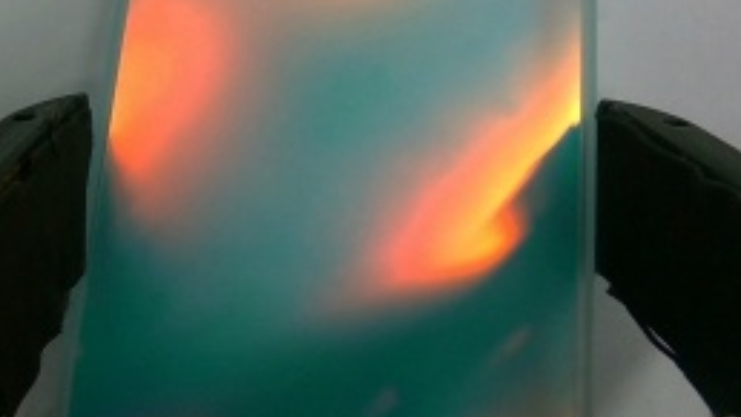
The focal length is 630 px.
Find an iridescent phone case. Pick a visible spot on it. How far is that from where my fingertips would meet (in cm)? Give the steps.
Where the fingertips would meet: at (334, 157), depth ≈ 11.4 cm
Iridescent phone case: at (334, 303), depth ≈ 8.1 cm
Forward = object depth − fingertip depth = 8.1 − 11.4 = -3.3 cm
Right of the fingertips ≈ -0.3 cm
Down from the fingertips ≈ 1.7 cm
Distance = √(forward² + right² + down²) = √((-3.3)² + (-0.3)² + 1.7²) = 3.7 cm
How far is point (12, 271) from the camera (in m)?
0.07
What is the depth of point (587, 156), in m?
0.08
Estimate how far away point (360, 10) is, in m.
0.09
